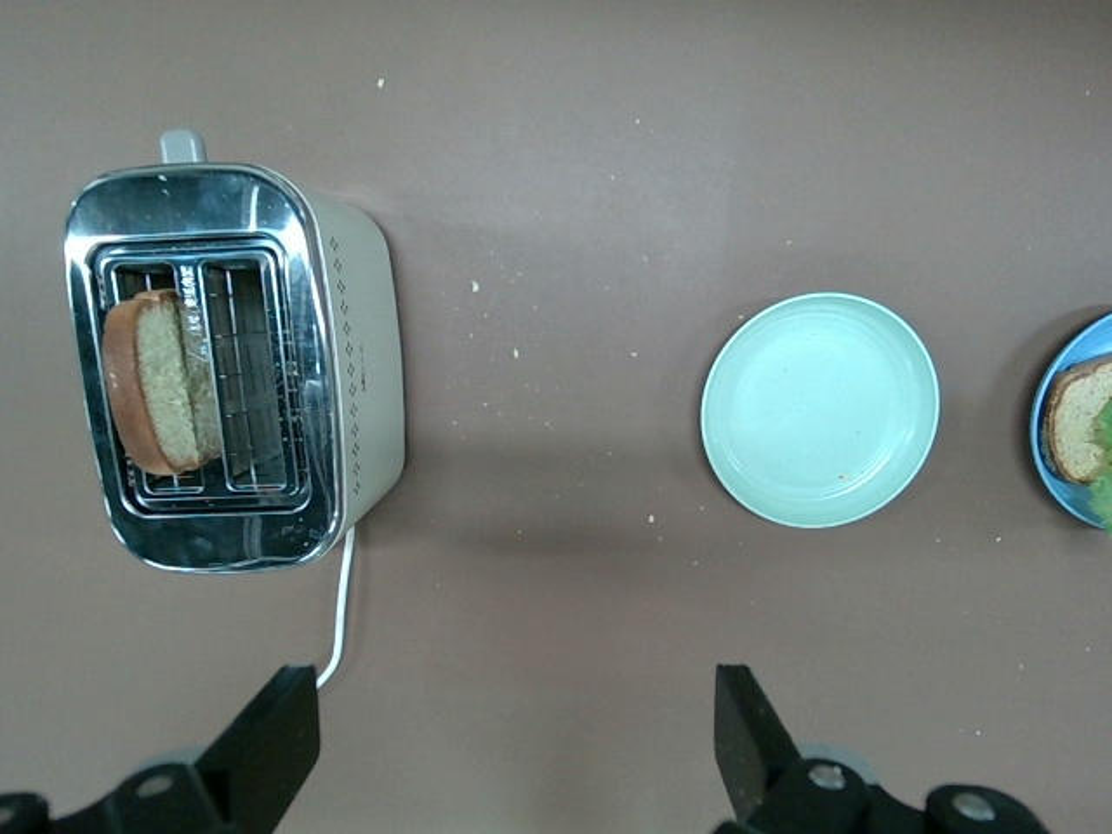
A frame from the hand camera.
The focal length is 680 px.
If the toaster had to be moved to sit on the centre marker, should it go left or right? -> right
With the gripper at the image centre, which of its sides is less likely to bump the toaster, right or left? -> right
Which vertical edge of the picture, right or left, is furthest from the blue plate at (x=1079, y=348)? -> left
